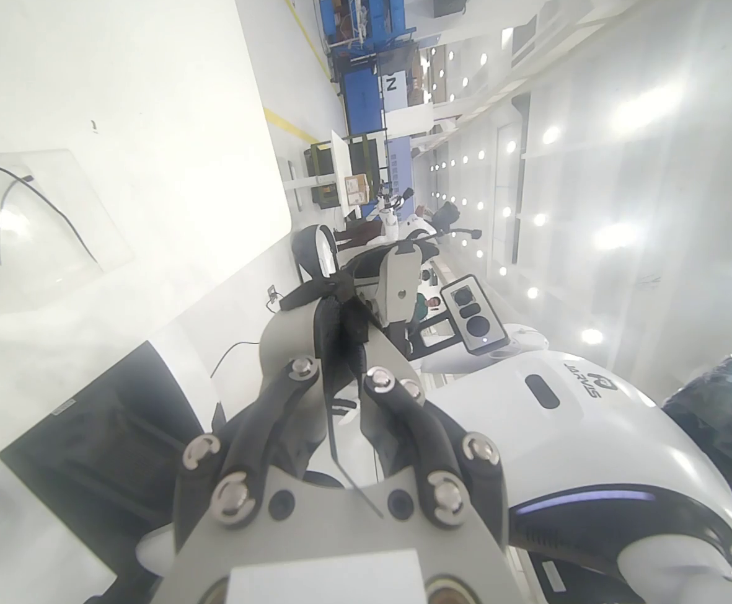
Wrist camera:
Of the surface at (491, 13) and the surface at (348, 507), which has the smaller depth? the surface at (348, 507)
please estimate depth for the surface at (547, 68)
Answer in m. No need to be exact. 5.0 m
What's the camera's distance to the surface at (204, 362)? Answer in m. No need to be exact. 1.3 m
